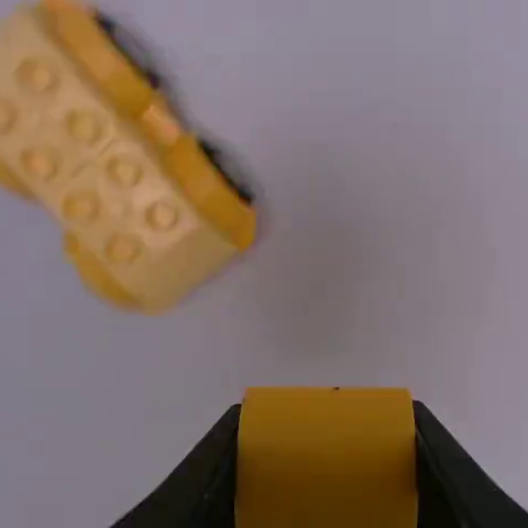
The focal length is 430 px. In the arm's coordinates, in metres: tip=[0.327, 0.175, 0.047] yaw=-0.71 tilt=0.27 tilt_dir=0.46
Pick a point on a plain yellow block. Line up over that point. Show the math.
Plain yellow block: at (327, 463)
Going straight down, the gripper lands at: (331, 427)
Offset right in the image ≈ -0.003 m
Offset up in the image ≈ 0.003 m
Image right, in the arm's axes = (cos(yaw), sin(yaw)) = (cos(-0.71), sin(-0.71)) = (0.758, -0.652)
Image up, in the arm's axes = (-sin(yaw), cos(yaw)) = (0.652, 0.758)
Move = offset right * image right + offset up * image up = -0.003 * (0.758, -0.652) + 0.003 * (0.652, 0.758) = (0.000, 0.004) m
Target = tip + move = (0.327, 0.175) + (0.000, 0.004) = (0.327, 0.179) m
Length of the move = sqrt(0.000^2 + 0.004^2) = 0.004 m
Lined up to begin with (within 0.02 m)? 0.004 < 0.02, so yes
